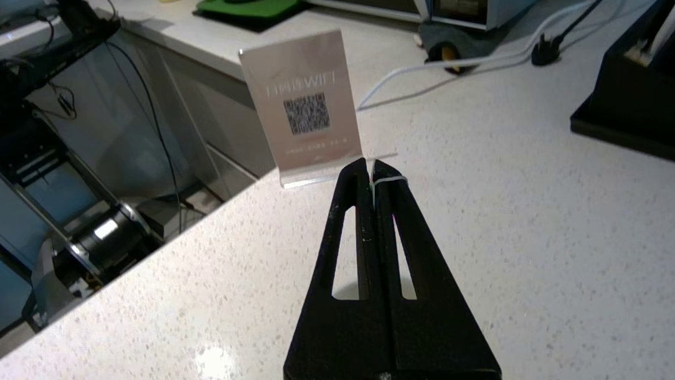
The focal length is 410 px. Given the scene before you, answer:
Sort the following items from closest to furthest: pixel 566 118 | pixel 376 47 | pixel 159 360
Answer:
pixel 159 360
pixel 566 118
pixel 376 47

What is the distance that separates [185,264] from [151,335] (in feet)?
0.238

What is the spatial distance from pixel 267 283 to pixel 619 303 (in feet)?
0.906

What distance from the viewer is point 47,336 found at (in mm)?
357

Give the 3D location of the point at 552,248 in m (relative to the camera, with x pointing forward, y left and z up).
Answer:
(0.338, -0.179, -0.049)

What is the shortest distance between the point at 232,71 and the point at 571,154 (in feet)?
1.863

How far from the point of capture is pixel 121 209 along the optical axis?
101.9 cm

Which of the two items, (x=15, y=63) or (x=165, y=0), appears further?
(x=165, y=0)

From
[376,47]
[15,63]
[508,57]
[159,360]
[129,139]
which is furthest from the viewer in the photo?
[129,139]

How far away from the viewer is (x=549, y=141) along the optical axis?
43.2 centimetres

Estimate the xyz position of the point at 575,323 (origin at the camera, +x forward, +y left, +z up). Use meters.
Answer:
(0.291, -0.172, -0.096)

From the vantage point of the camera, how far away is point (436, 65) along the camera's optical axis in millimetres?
548

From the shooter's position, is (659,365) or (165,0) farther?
(165,0)

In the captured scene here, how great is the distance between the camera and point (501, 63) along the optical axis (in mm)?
558

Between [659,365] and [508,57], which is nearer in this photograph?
[659,365]

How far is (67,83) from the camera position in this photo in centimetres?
124.7

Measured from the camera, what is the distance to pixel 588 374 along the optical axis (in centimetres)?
26.6

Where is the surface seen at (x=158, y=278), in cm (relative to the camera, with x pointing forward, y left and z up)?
(38.2, 17.0, -8.3)

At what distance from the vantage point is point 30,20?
1201 millimetres

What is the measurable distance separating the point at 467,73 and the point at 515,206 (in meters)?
0.248

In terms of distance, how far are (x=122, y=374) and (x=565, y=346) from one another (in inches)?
13.07

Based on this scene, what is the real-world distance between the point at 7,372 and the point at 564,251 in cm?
48.0

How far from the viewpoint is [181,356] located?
0.319 metres
